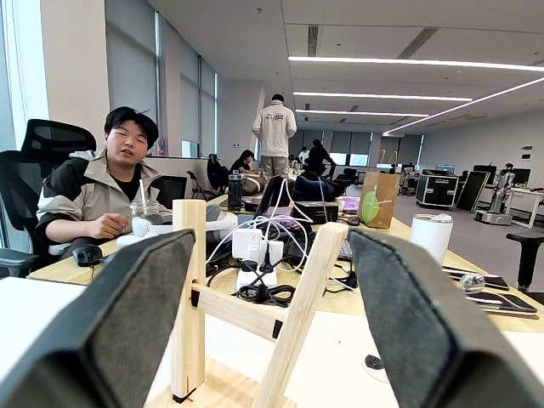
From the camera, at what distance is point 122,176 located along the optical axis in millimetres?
1099

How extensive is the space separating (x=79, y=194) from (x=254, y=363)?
101.2cm

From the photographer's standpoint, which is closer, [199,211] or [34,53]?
[199,211]

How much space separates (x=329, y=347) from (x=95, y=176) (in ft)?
3.542

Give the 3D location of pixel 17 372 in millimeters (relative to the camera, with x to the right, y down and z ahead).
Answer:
(-43, 26, 43)

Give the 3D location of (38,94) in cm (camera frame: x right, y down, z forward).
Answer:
(-117.3, -62.9, 128.8)

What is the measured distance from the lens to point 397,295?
0.222 ft

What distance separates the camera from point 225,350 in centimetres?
38.1

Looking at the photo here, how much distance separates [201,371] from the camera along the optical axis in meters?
0.296

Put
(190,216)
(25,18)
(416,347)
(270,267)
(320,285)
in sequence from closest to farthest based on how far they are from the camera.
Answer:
(416,347) → (320,285) → (190,216) → (270,267) → (25,18)

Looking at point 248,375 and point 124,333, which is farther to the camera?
point 248,375

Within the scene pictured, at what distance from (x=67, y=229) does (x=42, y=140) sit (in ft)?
1.669

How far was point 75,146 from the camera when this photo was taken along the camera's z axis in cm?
117.6

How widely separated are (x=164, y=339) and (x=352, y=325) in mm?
447

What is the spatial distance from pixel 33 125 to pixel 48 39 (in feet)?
1.863

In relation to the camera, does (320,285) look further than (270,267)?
No

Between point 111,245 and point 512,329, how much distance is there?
99.3cm

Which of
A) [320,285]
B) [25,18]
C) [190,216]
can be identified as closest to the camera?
[320,285]

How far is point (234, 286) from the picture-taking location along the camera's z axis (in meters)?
0.587

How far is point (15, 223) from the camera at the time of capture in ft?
3.422

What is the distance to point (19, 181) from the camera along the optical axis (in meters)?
1.051

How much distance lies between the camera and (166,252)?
80mm

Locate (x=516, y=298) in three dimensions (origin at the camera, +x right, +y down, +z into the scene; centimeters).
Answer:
(56.2, 18.2, 58.9)
